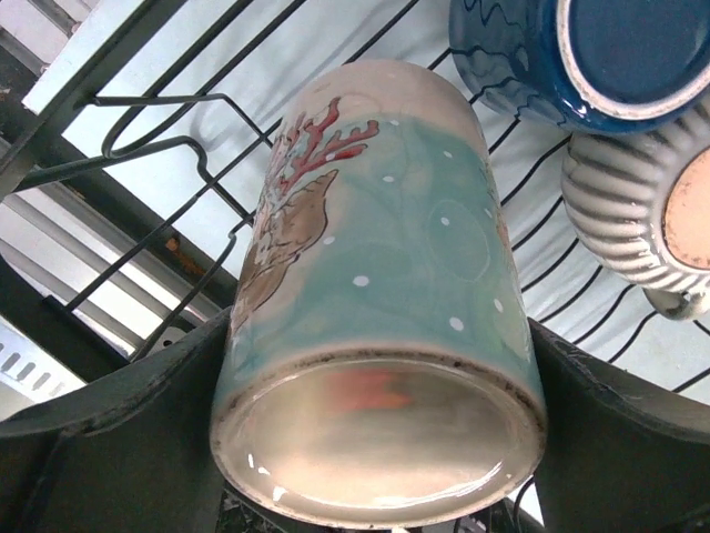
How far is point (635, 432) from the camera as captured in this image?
2.65 inches

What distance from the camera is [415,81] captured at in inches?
5.61

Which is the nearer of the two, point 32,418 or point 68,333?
point 32,418

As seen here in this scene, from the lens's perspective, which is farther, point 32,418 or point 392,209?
point 392,209

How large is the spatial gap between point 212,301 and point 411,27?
20.3cm

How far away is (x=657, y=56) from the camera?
0.153 meters

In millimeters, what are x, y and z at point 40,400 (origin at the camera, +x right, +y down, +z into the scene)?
(-211, 90, 334)

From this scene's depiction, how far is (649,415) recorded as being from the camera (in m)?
0.068

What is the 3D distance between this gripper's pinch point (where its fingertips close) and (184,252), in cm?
20.0

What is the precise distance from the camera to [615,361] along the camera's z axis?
334mm

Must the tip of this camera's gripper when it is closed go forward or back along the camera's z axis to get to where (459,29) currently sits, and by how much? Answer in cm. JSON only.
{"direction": "forward", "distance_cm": 6.3}

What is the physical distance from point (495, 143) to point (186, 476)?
0.784 feet

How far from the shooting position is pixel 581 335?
32.6 centimetres

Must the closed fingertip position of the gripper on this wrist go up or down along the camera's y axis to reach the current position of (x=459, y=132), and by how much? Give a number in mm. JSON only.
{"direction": "up", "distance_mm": 56}

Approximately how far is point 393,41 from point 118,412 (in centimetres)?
23.2

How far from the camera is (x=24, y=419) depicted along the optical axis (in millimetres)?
71

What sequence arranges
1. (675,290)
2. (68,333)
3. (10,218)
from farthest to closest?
(10,218) > (675,290) > (68,333)

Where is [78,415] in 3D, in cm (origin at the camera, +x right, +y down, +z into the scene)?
(-4.0, 2.2, 7.2)

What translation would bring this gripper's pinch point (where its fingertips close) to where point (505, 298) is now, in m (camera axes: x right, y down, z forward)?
(0.022, -0.012, -0.051)

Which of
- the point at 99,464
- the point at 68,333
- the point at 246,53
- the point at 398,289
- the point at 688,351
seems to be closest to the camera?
the point at 99,464

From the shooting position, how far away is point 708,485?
0.052 metres

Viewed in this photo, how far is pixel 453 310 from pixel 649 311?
301 mm

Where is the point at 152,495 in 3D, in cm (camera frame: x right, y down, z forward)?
(-3.2, 3.7, 7.8)

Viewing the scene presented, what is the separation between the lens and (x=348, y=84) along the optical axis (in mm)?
141

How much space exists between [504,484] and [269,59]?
0.762 feet

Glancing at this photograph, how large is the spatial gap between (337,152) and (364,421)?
64mm
